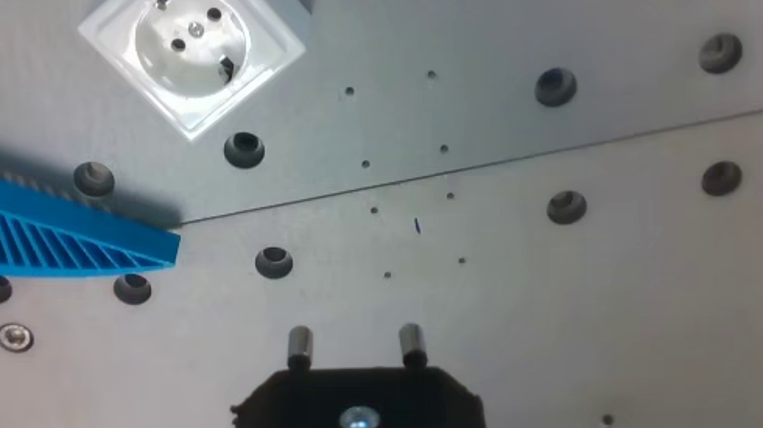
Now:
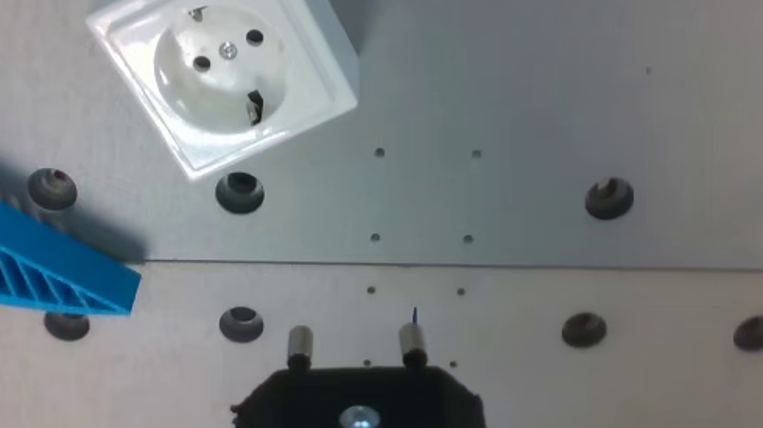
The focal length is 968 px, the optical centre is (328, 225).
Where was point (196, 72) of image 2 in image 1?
[176, 53]
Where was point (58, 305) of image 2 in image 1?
[116, 269]
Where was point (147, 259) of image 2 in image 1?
[183, 222]
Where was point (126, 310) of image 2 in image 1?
[171, 263]
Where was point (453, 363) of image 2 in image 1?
[461, 260]
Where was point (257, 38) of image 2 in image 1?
[216, 14]
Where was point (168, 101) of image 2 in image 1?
[155, 79]
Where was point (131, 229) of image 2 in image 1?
[164, 200]
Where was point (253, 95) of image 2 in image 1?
[224, 61]
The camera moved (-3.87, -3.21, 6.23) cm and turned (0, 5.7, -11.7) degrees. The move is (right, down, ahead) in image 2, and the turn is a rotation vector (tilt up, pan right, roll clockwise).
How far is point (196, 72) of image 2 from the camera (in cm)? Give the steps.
Same point in image 1: (176, 53)
Lens distortion: small
Without the rotation = (176, 53) rotated by (0, -5.7, 11.7) degrees = (115, 12)
Parallax in x = 115 - 196 = -81 px
Pixels from centre = 115 - 328 = -213 px
Depth = (focal length * move right - pixels from centre * move ahead) / parallax = (968 * (-3.87) - (-213) * 6.23) / (-81) = (-3746.16 - (-1326.99)) / (-81) = -2419.17 / (-81) = 29.9 cm
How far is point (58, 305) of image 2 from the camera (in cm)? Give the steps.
Same point in image 1: (116, 269)
Lens distortion: small
Without the rotation = (116, 269) rotated by (0, -5.7, 11.7) degrees = (8, 215)
Parallax in y = 215 - 305 = -90 px
Pixels from centre = 215 - 225 = -10 px
Depth = (focal length * move down - pixels from centre * move ahead) / parallax = (968 * (-3.21) - (-10) * 6.23) / (-90) = (-3107.28 - (-62.3)) / (-90) = -3044.98 / (-90) = 33.8 cm
